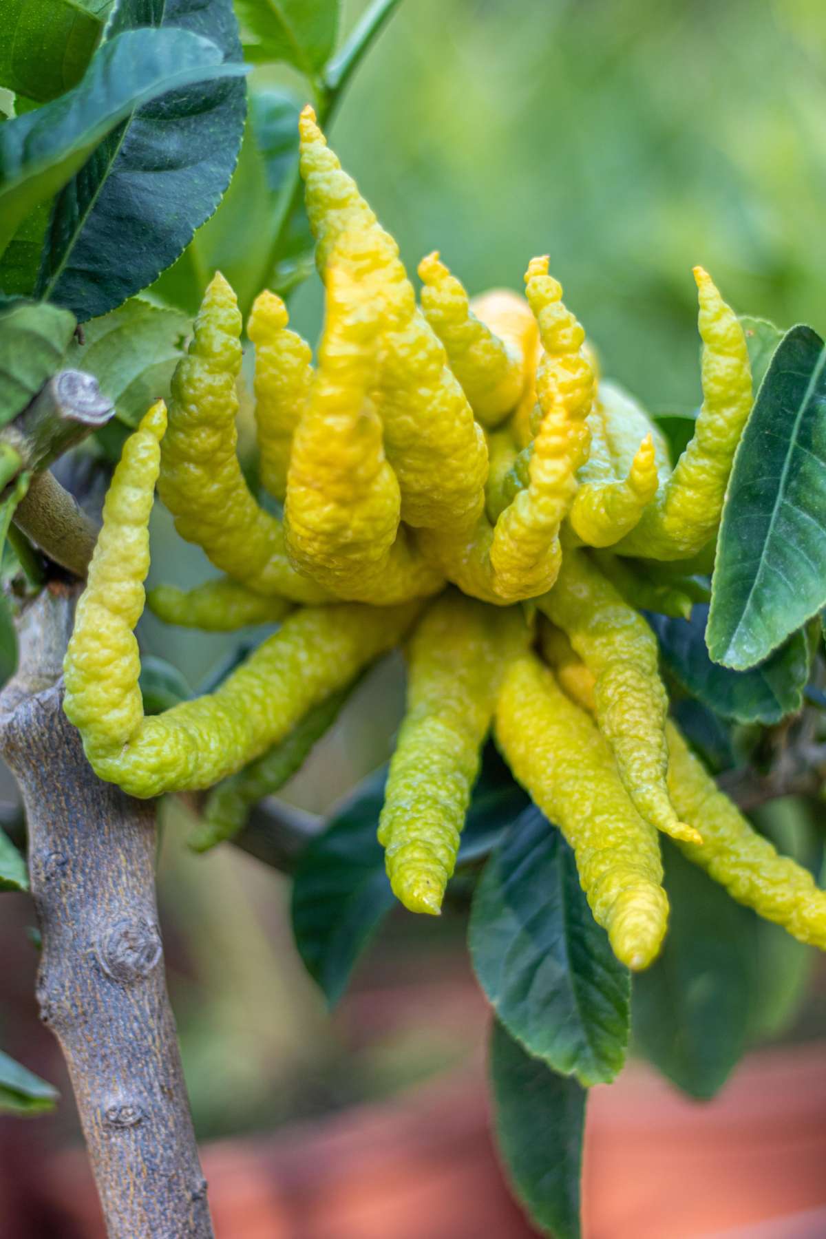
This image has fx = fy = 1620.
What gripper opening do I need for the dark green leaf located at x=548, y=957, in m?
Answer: Around 0.025 meters
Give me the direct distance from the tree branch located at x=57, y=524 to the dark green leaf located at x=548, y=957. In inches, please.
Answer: Around 4.9 inches
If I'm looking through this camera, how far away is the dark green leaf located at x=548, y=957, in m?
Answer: Around 0.309 meters
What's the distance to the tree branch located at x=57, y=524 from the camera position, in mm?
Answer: Around 264 millimeters
